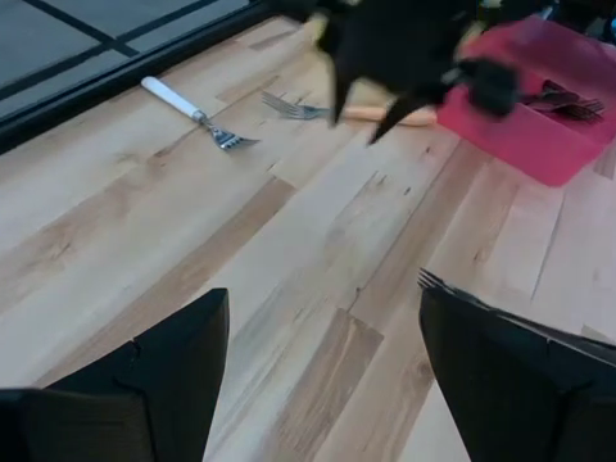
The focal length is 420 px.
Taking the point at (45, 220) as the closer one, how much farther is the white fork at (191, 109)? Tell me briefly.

Estimated 0.109m.

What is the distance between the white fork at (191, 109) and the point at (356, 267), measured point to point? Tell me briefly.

~0.241m

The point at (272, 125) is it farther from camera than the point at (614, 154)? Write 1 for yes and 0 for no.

0

